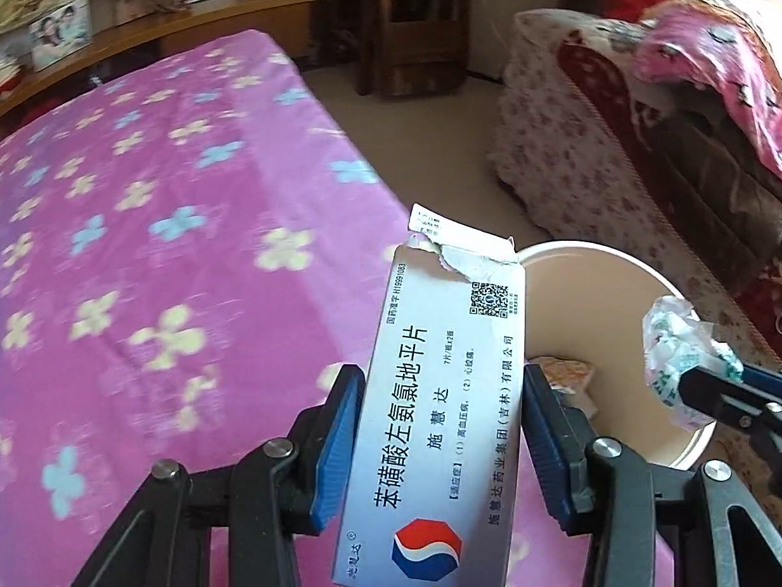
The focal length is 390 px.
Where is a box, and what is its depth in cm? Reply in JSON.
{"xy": [425, 530], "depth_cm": 8.4}
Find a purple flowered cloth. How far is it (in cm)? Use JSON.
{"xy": [196, 241], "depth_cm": 23.2}
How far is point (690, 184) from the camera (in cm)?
47.7
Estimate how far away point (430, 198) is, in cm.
98.0
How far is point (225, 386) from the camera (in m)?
0.175
